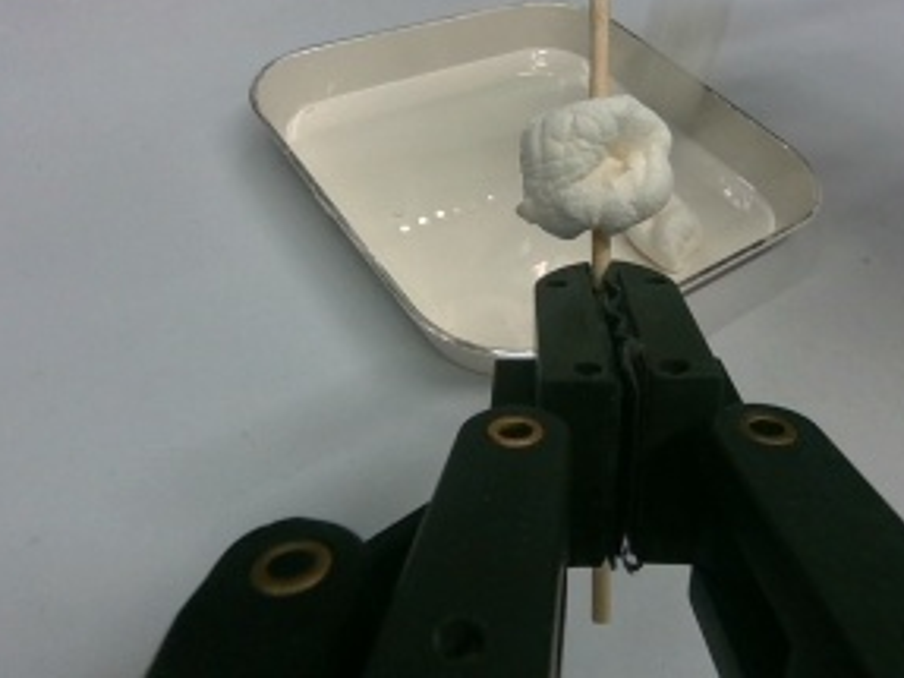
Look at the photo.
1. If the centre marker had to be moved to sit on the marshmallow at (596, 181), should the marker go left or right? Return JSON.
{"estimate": "right"}
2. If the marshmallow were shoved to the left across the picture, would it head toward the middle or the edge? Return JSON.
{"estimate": "the middle"}
